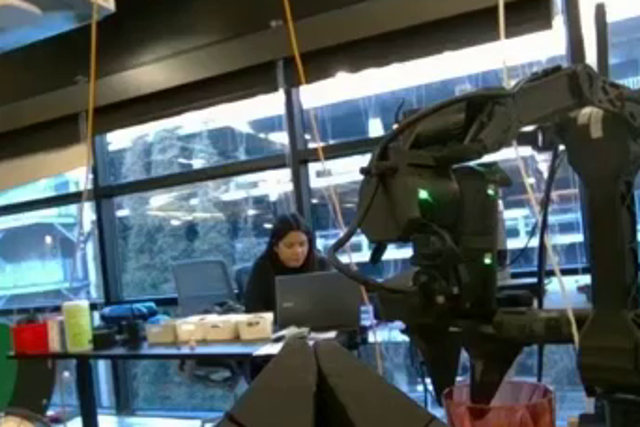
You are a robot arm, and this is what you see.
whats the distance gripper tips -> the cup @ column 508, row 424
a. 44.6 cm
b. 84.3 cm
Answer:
a. 44.6 cm
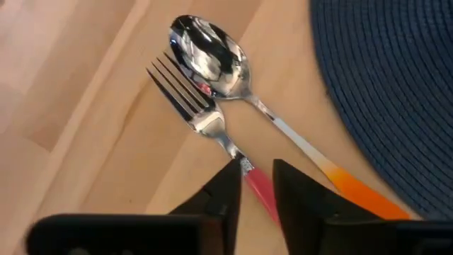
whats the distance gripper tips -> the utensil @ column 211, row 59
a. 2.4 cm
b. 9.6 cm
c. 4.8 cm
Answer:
b. 9.6 cm
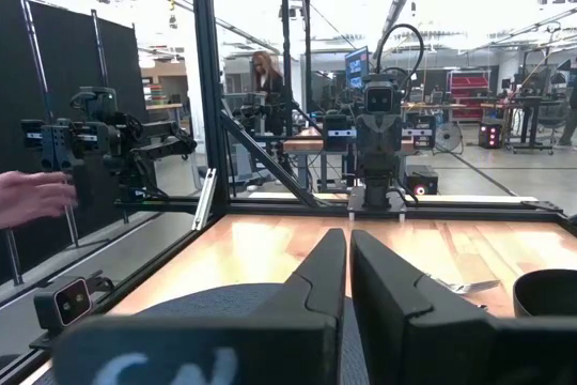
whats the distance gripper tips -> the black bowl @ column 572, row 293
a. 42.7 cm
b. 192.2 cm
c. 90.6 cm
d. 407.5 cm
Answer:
a. 42.7 cm
